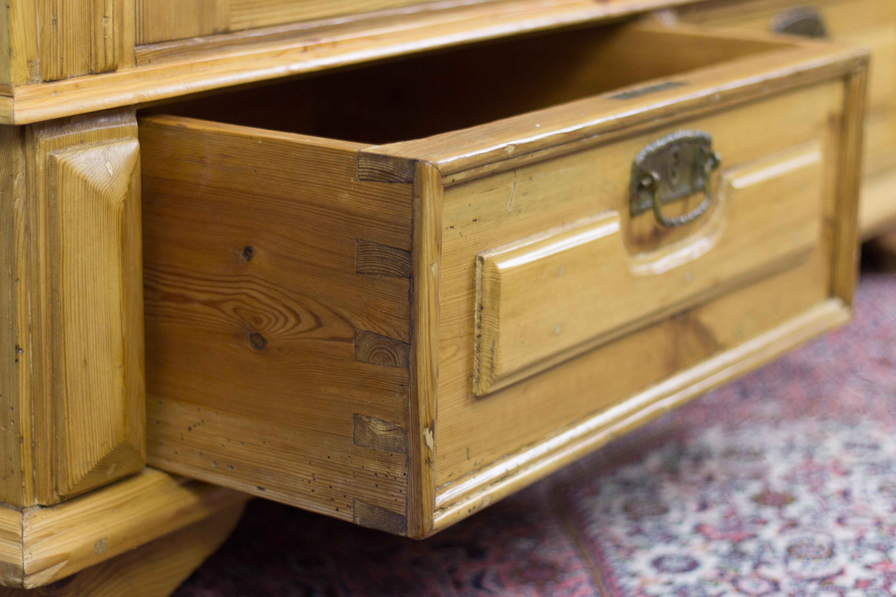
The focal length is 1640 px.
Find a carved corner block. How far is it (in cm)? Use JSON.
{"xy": [98, 313], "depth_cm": 90.8}
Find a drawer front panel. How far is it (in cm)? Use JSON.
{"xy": [651, 339], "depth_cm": 104.3}
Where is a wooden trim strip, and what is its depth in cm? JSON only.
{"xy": [626, 114], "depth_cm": 95.5}
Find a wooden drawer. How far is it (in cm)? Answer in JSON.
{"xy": [484, 260], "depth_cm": 88.8}
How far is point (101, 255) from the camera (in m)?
0.902
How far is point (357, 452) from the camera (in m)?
0.890
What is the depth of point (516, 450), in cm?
95.0
